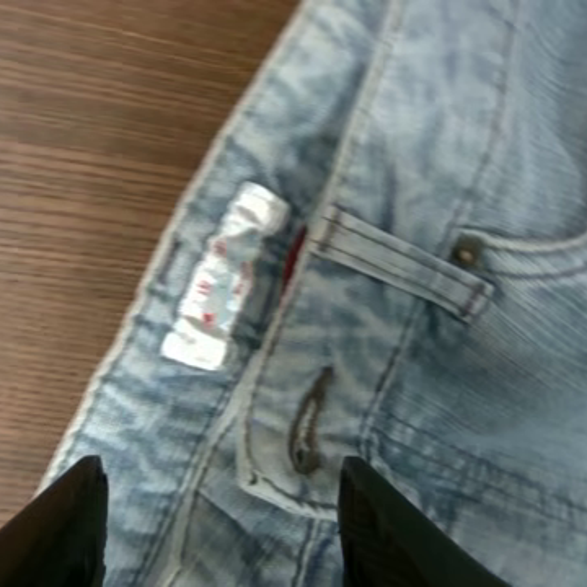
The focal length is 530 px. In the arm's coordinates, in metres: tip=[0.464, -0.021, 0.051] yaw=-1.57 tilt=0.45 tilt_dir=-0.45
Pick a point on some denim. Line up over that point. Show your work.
Denim: pixel (507, 129)
Going straight down, the gripper lands at: (181, 401)
Error right in the picture ≈ 0.103 m
Error up in the picture ≈ 0.084 m
Picture right, in the arm's axes = (cos(yaw), sin(yaw)) = (cos(-1.57), sin(-1.57)) = (0.001, -1.000)
Picture up, in the arm's axes = (-sin(yaw), cos(yaw)) = (1.000, 0.001)
Move = error right · picture right + error up · picture up = 0.103 · (0.001, -1.000) + 0.084 · (1.000, 0.001) = (0.084, -0.103) m
Target = tip + move = (0.464, -0.021) + (0.084, -0.103) = (0.548, -0.124) m
Length of the move = √(0.084² + (-0.103)²) = 0.133 m
Lined up to begin with (within 0.02 m)? 0.133 ≥ 0.02, so no
